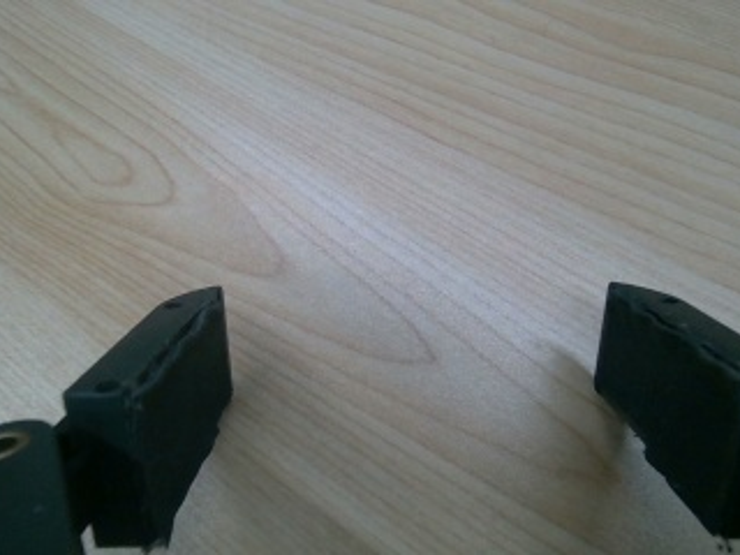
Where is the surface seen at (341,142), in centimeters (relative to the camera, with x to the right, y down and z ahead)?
(-0.8, -3.7, 13.7)

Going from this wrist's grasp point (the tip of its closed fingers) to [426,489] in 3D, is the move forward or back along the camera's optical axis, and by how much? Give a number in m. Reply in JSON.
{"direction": "back", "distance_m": 0.018}

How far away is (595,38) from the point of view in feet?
0.521

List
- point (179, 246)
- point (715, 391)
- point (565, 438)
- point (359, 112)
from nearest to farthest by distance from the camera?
1. point (715, 391)
2. point (565, 438)
3. point (179, 246)
4. point (359, 112)

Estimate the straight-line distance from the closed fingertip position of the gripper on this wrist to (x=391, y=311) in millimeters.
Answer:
4

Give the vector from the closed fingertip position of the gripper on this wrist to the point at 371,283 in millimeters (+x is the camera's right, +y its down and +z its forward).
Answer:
(-9, -5, 3)

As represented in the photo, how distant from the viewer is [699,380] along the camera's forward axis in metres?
0.065

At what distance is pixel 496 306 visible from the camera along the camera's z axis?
0.113 meters

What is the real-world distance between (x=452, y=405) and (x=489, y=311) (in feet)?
0.077

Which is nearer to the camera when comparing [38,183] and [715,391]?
[715,391]

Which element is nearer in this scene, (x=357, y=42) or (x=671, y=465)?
(x=671, y=465)

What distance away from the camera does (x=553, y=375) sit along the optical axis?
105mm

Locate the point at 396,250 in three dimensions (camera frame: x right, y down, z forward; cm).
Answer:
(0.6, -0.6, 12.0)

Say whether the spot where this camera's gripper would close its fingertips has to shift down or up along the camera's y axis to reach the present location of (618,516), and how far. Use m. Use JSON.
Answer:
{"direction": "down", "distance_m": 0.037}

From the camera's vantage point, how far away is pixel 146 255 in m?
0.120

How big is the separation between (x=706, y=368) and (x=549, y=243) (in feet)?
0.198

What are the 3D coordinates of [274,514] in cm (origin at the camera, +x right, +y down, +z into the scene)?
(-1.8, 4.3, 9.2)

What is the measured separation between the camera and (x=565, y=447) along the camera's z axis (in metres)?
0.097

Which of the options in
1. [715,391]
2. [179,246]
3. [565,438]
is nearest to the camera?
[715,391]

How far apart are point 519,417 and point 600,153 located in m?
0.078

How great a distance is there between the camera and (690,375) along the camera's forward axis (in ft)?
0.218

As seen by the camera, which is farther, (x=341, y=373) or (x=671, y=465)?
(x=341, y=373)

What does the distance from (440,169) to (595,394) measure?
66mm

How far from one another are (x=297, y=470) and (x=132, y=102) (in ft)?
0.375

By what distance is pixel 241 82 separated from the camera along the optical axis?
14.9cm

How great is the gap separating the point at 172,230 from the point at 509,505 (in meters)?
0.097

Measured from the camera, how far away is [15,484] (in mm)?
50
